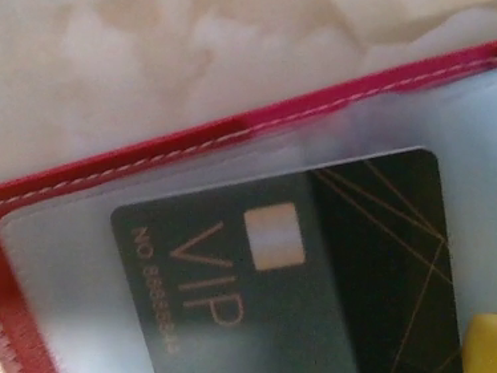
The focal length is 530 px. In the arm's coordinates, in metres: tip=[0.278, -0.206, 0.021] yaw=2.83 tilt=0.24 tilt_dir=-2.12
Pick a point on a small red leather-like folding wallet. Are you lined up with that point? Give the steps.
Small red leather-like folding wallet: at (257, 284)
Going straight down, the gripper lands at: (224, 337)
Gap right in the image ≈ 0.005 m
Gap up in the image ≈ 0.010 m
Image right, in the arm's axes = (cos(yaw), sin(yaw)) = (cos(2.83), sin(2.83)) = (-0.952, 0.307)
Image up, in the arm's axes = (-sin(yaw), cos(yaw)) = (-0.307, -0.952)
Move = gap right · image right + gap up · image up = 0.005 · (-0.952, 0.307) + 0.010 · (-0.307, -0.952) = (-0.008, -0.008) m
Goal = tip + move = (0.278, -0.206) + (-0.008, -0.008) = (0.270, -0.214) m
Distance to move = √((-0.008)² + (-0.008)²) = 0.011 m
Lined up (within 0.02 m)? 0.011 < 0.02, so yes
